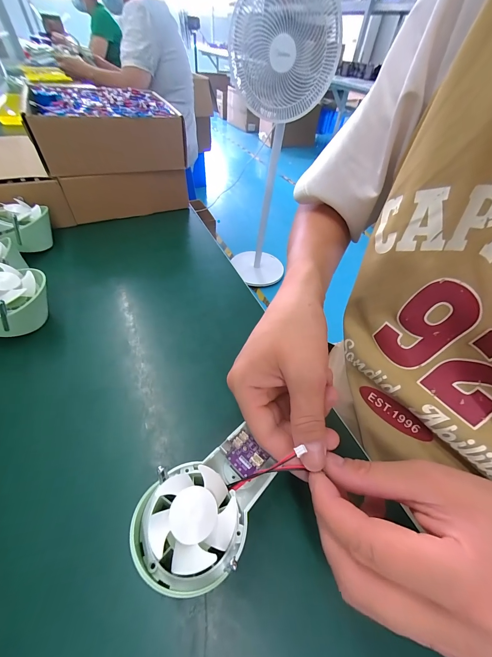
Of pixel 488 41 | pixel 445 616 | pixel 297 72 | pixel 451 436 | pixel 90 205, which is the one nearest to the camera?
pixel 445 616

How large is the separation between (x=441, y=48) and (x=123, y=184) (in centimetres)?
40.9

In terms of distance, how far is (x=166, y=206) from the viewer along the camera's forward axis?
466 millimetres

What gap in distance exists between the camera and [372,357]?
23.6 centimetres

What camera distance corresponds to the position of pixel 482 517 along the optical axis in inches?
4.72

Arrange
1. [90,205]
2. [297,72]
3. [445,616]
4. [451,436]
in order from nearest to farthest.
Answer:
[445,616], [451,436], [90,205], [297,72]

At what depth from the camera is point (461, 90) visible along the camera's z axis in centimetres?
14.5

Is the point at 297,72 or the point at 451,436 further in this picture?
the point at 297,72

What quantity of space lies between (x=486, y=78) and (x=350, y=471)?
23.4cm

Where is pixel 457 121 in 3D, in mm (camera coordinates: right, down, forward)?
(125, -123, 150)

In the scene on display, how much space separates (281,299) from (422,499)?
142 mm

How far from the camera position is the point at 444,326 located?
0.210 metres

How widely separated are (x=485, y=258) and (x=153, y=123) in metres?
0.443

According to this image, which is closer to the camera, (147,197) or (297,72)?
(147,197)

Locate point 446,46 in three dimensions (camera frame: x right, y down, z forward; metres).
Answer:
(0.124, -0.174, 0.156)

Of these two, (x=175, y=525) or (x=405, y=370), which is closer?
(x=175, y=525)

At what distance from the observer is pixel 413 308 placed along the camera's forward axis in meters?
0.214

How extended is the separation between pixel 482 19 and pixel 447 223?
0.327ft

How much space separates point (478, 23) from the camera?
0.134 m

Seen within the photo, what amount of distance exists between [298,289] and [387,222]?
95 millimetres

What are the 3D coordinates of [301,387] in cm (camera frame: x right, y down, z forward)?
(3.5, 3.7, 15.7)

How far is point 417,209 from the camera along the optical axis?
0.179 meters

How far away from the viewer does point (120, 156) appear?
0.402m
